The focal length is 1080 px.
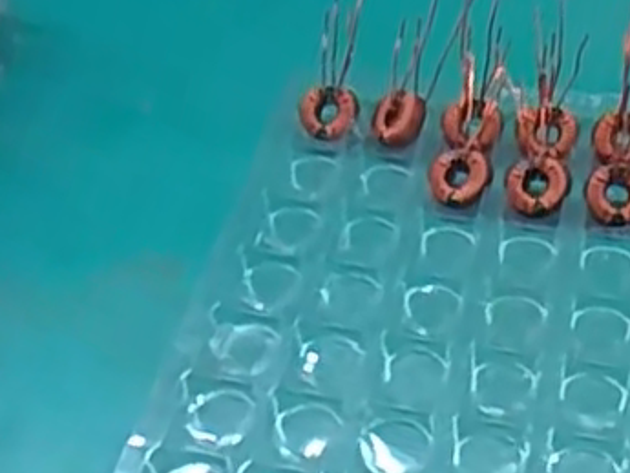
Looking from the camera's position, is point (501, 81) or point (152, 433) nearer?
point (152, 433)

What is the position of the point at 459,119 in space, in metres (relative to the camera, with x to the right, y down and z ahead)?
(0.065, -0.052, 0.486)

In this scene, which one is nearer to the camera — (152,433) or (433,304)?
(152,433)

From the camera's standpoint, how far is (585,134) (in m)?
0.48

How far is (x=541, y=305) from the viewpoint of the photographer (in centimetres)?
42.6

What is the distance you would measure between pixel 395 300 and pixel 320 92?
0.404 feet

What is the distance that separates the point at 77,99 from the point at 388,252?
0.20 meters

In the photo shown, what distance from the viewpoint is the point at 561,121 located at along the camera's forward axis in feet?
1.57

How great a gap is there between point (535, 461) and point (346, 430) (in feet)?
0.23

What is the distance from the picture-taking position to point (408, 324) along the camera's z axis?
43.0cm

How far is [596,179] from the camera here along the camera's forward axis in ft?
1.50

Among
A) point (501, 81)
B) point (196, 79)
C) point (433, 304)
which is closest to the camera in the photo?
point (433, 304)

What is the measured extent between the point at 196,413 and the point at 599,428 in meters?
0.15

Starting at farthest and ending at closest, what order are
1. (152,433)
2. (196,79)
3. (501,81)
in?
(196,79)
(501,81)
(152,433)

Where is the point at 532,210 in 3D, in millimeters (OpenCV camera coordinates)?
(93, -11, 455)

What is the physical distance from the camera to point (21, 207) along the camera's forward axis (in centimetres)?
51.7

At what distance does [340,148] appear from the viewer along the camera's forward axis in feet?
1.64

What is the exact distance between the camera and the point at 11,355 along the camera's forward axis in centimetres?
44.7

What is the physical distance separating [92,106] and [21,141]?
0.04 meters

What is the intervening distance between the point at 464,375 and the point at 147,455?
0.12 m

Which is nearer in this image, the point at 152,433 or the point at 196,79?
the point at 152,433

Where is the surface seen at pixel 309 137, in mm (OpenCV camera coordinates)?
(-2, -46, 507)

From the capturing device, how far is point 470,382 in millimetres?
403
